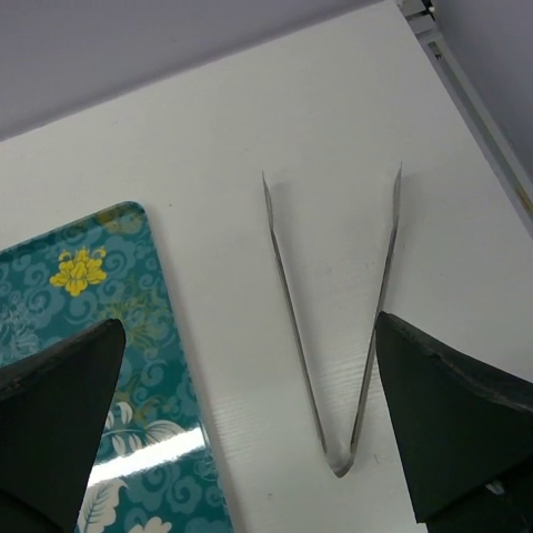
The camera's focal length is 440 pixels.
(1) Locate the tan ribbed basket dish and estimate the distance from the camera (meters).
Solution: Not in the image
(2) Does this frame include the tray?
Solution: Yes
